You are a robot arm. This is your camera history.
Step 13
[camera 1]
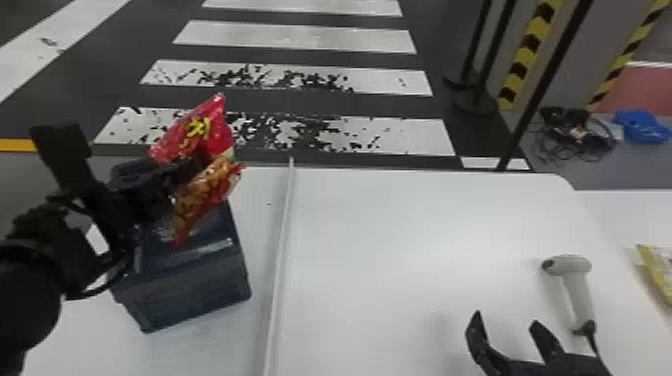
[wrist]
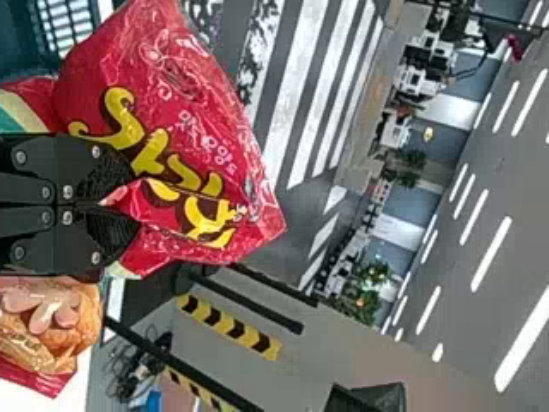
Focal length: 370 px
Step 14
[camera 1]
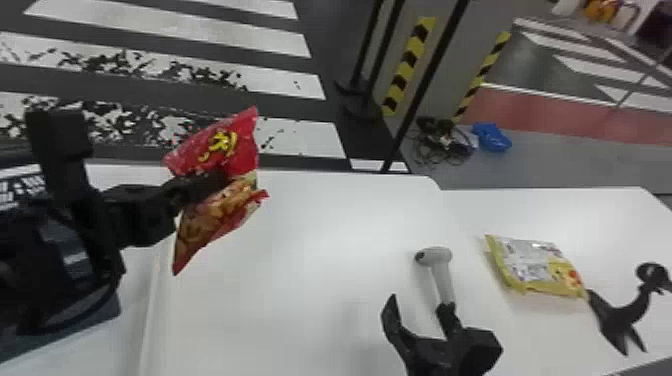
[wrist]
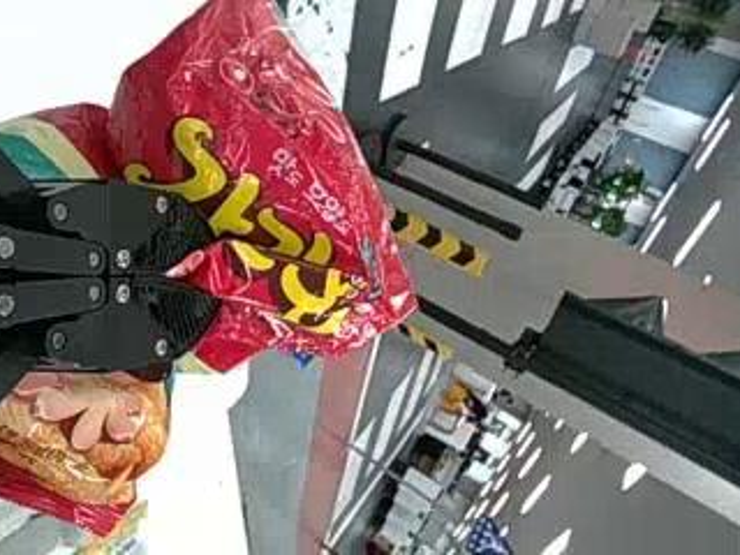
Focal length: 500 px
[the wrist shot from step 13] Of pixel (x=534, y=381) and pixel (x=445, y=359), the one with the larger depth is pixel (x=445, y=359).
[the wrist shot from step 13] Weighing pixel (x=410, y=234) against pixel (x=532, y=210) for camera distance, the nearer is pixel (x=532, y=210).
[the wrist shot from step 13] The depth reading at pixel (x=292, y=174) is 4.09 meters.
